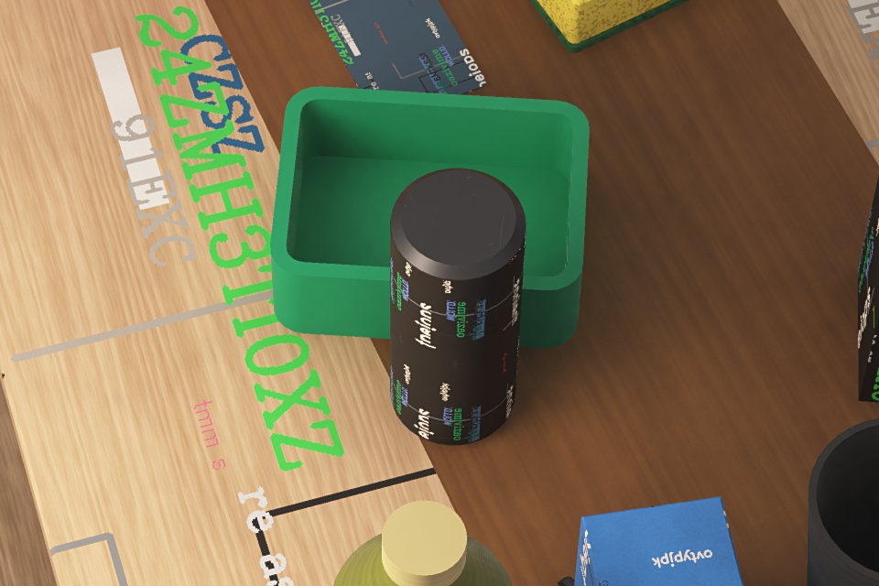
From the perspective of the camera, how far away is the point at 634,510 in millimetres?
1222

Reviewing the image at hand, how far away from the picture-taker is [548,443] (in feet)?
4.355

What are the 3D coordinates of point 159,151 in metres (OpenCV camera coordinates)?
(-0.125, -0.063, 1.408)

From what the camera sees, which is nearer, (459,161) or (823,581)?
(823,581)

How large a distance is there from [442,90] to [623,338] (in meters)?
0.153

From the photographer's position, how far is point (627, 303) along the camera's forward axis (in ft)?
4.483

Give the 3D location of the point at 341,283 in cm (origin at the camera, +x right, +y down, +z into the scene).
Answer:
(-4.1, -0.4, 132.1)

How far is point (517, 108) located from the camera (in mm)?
1367

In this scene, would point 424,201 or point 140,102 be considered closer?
point 424,201

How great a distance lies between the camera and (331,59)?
4.714ft

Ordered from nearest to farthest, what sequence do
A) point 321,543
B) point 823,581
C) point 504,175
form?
1. point 823,581
2. point 321,543
3. point 504,175

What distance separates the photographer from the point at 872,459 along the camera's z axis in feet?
4.028

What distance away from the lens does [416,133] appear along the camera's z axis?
4.543ft

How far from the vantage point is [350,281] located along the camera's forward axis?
131.9cm

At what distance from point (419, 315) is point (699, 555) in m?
0.145

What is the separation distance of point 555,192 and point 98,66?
0.218 metres

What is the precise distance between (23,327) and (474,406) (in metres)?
0.205
